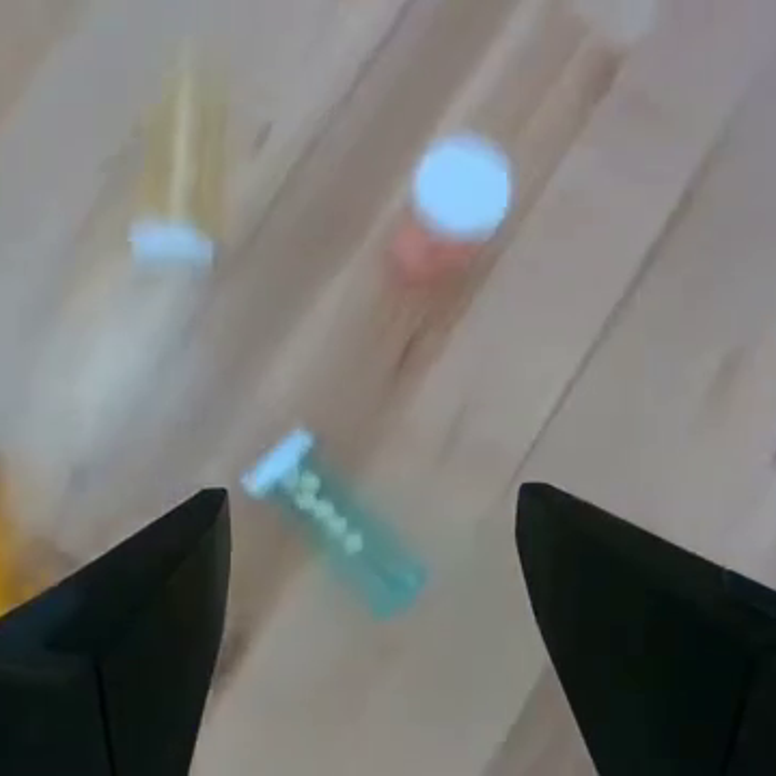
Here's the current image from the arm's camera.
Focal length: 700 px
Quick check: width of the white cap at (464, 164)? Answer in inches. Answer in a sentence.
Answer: To grasp the white cap at (464, 164), the gripper must open about 1.0 inches.
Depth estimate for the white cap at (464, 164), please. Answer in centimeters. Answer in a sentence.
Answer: The camera is separated from the white cap at (464, 164) by 18.6 centimeters.
